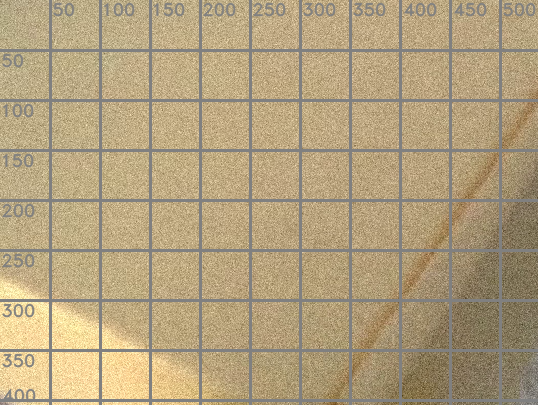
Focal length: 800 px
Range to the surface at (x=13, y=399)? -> 15.2 centimetres
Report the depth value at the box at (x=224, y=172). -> 11.2 centimetres
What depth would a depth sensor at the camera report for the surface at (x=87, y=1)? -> 15.9 centimetres
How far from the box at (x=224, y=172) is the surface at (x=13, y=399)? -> 7.0 centimetres
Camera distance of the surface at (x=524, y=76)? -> 10.9 centimetres
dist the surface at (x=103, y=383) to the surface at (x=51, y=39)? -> 7.1 centimetres
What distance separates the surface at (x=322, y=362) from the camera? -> 8.6 centimetres
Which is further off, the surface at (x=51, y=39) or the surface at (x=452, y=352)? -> The surface at (x=51, y=39)
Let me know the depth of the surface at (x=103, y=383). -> 11.2 centimetres
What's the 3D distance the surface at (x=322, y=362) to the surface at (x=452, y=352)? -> 1.8 centimetres
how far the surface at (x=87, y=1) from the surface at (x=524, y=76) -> 9.0 centimetres
